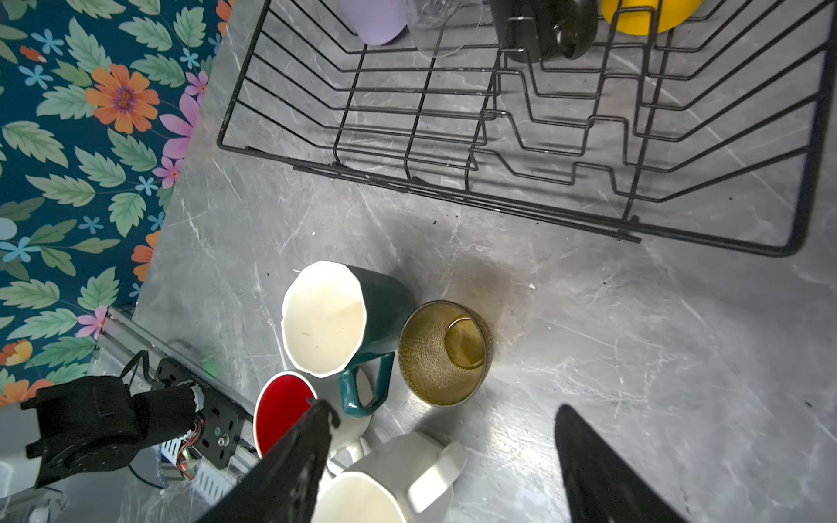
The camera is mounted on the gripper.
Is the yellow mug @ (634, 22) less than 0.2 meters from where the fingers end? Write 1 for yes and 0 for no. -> 0
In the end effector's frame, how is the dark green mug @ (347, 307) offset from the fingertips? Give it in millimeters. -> left by 86 millimeters, down by 89 millimeters and forward by 174 millimeters
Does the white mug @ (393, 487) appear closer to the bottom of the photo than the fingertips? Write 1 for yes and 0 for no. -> 1
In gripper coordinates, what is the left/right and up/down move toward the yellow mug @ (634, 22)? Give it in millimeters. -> right by 165 millimeters and up by 137 millimeters
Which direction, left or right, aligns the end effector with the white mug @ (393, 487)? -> left
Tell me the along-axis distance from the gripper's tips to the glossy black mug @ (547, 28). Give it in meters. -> 0.24 meters
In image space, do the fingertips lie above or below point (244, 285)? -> below
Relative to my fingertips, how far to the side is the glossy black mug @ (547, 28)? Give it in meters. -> right by 0.10 meters
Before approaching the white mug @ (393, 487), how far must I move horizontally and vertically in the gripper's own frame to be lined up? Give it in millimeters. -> left by 28 millimeters and down by 129 millimeters
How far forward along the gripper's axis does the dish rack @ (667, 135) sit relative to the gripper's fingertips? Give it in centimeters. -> 21 centimeters
